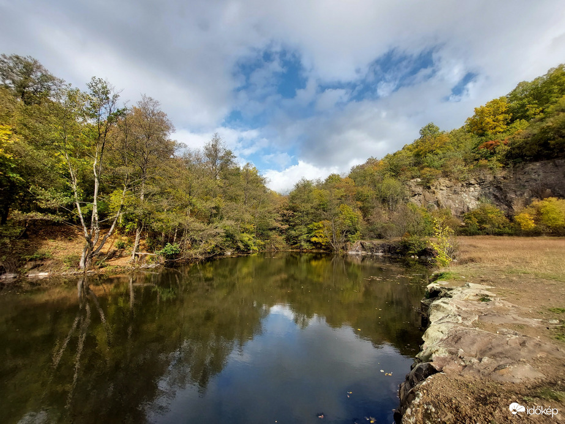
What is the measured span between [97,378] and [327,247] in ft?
112

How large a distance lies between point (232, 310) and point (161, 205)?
35.5 feet

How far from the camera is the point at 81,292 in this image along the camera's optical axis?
10.3m

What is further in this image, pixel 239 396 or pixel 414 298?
pixel 414 298

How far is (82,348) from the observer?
6000 mm

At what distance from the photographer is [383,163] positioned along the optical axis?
56.6 metres

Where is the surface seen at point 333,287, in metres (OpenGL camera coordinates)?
(3.05, -4.55, -13.71)

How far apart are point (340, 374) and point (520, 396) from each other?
12.1ft

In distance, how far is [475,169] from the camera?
34719mm

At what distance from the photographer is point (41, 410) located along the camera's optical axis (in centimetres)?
403

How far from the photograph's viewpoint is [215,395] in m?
4.70

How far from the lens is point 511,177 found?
3078 centimetres

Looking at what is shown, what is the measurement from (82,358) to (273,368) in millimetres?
4688

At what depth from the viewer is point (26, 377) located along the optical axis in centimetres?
478

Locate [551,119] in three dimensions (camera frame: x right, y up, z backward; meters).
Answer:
(32.19, 11.03, -27.31)

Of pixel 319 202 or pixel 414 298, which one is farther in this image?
pixel 319 202

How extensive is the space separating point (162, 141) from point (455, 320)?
19615 millimetres

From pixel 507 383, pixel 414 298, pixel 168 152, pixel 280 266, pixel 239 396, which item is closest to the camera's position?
pixel 507 383

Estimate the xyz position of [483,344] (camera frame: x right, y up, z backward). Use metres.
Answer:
(3.40, -2.25, -3.86)

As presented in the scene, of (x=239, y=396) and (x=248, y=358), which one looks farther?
(x=248, y=358)

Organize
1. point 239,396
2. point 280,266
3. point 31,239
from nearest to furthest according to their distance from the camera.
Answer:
1. point 239,396
2. point 31,239
3. point 280,266

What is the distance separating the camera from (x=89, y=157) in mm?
15844

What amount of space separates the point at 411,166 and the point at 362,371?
49.0 m
